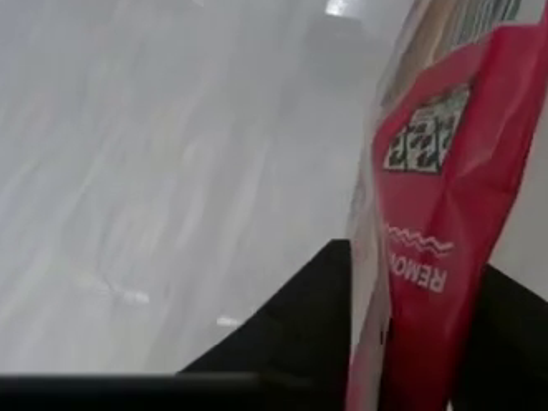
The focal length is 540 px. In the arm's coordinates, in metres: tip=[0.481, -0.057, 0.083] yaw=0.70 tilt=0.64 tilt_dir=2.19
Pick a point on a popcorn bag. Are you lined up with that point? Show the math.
Popcorn bag: at (459, 140)
Spot straight below the gripper: (389, 264)
Error right in the picture ≈ 0.004 m
Error up in the picture ≈ 0.011 m
Picture right, in the arm's axes = (cos(yaw), sin(yaw)) = (cos(0.70), sin(0.70)) = (0.765, 0.644)
Picture up, in the arm's axes = (-sin(yaw), cos(yaw)) = (-0.644, 0.765)
Move = error right · picture right + error up · picture up = 0.004 · (0.765, 0.644) + 0.011 · (-0.644, 0.765) = (-0.004, 0.011) m
Goal = tip + move = (0.481, -0.057) + (-0.004, 0.011) = (0.477, -0.046) m
Distance to move = √((-0.004)² + 0.011²) = 0.012 m
Lined up (within 0.02 m)? 0.012 < 0.02, so yes
